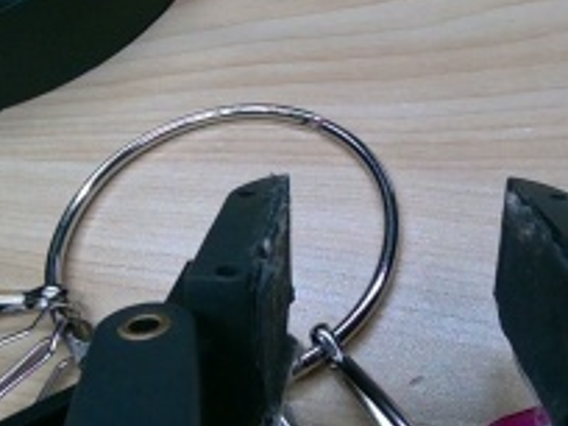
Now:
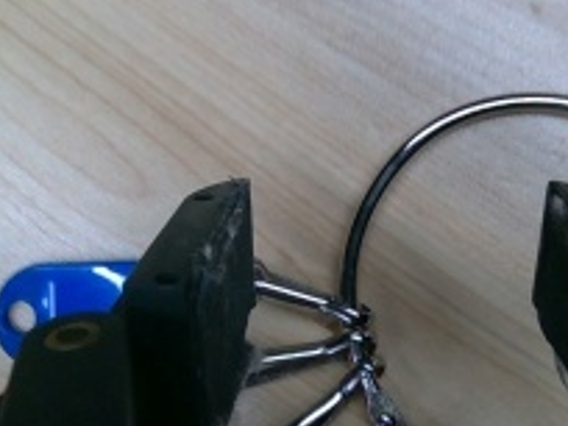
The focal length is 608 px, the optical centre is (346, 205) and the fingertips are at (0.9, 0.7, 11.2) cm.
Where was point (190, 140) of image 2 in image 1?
out of view
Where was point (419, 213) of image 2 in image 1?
[112, 223]
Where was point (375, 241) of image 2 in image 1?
[80, 254]
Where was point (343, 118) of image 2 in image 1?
[50, 193]
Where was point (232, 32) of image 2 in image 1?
out of view
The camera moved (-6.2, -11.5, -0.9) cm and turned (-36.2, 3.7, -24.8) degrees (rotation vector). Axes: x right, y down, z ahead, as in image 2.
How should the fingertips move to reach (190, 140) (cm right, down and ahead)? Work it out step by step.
In image 1: out of view, so can't triangulate
Estimated depth ≈ 12.8 cm
Right of the camera = (x - centre x) · depth / focal length = (190 - 346) · 12.8 / 608 = -3.3 cm
Down from the camera = (y - centre y) · depth / focal length = (140 - 205) · 12.8 / 608 = -1.4 cm
From the fingertips = (right, down, depth) - fingertips = (-3.3, -1.4, 12.8) - (0.9, 0.7, 11.2) = (-4.2, -2.1, 1.6) cm
Would the fingertips close on that exact spot? no
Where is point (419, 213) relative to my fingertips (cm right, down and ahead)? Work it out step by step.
In image 1: (112, 223)
Lens distortion: small
Without the rotation = (112, 223) rotated by (36.2, -3.7, 24.8) degrees = (111, -366)
Disparity in y = -366 - 213 = -579 px
Pixels from centre = -366 - 205 = -571 px
Depth = (focal length · move down - pixels from centre · move ahead) / disparity = (608 · (-11.5) - (-571) · (-0.9)) / (-579) = (-6992 - 513.9) / (-579) = -7505.9 / (-579) = 13.0 cm
Right of the camera = (x - centre x) · depth / focal length = (419 - 346) · 13.0 / 608 = 1.6 cm
Down from the camera = (y - centre y) · depth / focal length = (213 - 205) · 13.0 / 608 = 0.2 cm
From the fingertips = (right, down, depth) - fingertips = (1.6, 0.2, 13.0) - (0.9, 0.7, 11.2) = (0.7, -0.5, 1.8) cm
Would the fingertips close on that exact spot? no
